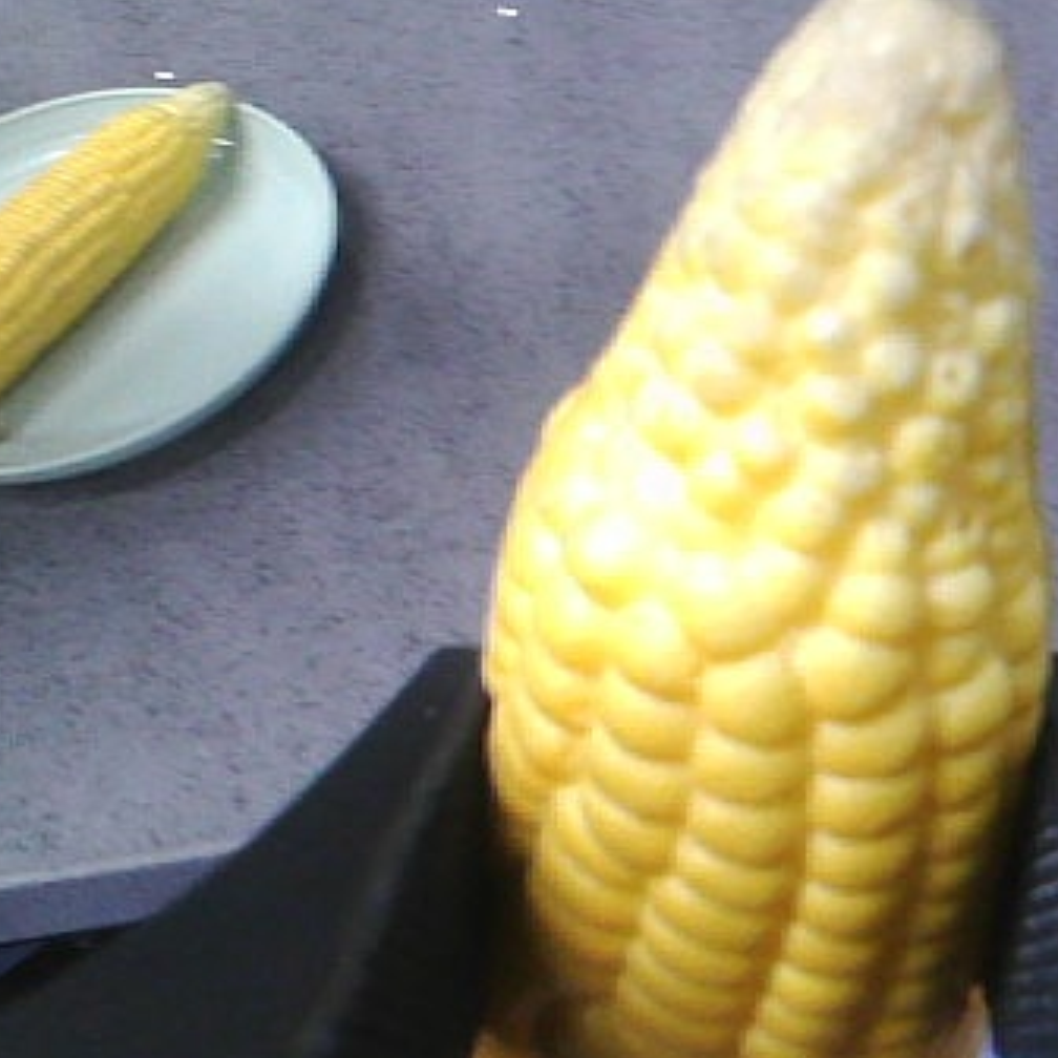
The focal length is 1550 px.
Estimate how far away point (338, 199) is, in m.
0.66
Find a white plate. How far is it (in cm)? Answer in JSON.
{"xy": [221, 291], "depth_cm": 61.8}
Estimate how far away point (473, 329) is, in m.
0.61
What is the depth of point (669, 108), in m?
0.70
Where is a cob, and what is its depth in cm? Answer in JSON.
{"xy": [766, 647], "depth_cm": 9.2}
